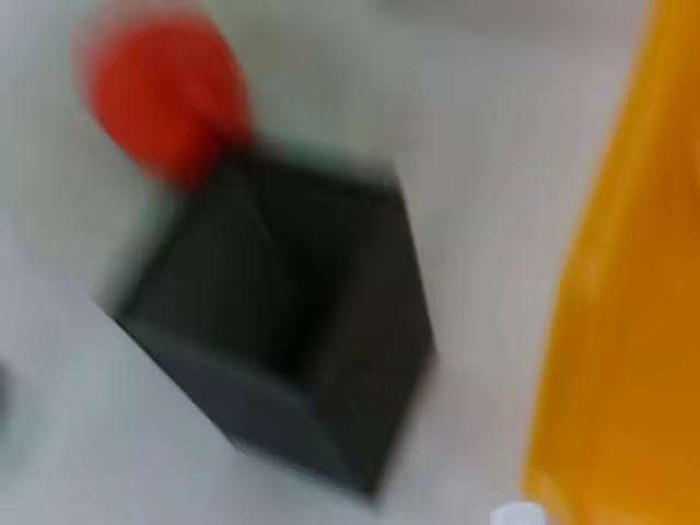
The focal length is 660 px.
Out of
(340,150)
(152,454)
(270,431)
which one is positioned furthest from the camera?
(340,150)

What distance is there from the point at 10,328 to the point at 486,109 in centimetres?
26.3

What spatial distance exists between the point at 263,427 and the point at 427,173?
15.5 cm

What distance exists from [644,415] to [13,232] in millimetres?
324

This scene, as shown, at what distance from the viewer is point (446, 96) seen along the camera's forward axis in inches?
13.78

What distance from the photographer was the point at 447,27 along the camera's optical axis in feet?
1.224

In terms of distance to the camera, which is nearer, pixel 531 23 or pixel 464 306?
pixel 464 306

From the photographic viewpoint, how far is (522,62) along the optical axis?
350 millimetres

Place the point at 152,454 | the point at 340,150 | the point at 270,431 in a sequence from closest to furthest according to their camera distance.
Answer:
the point at 270,431, the point at 152,454, the point at 340,150

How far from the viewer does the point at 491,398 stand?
268 millimetres

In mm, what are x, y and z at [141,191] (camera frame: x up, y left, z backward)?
(39, 117, -361)

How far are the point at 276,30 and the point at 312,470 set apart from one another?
10.15 inches

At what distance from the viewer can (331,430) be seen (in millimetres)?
211

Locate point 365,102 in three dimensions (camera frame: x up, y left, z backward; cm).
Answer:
(8.8, -0.5, -35.8)

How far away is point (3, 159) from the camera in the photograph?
0.394 metres

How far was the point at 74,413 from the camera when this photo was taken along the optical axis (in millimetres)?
302

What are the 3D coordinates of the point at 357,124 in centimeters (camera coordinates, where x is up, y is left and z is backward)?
(7.5, 0.0, -35.4)

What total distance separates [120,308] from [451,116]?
203 mm

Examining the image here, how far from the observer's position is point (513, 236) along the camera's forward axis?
11.91 inches

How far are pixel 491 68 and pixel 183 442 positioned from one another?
0.241 meters

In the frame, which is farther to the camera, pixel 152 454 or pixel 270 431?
pixel 152 454

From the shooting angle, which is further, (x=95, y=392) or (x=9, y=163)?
(x=9, y=163)

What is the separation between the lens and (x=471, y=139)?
1.093 ft
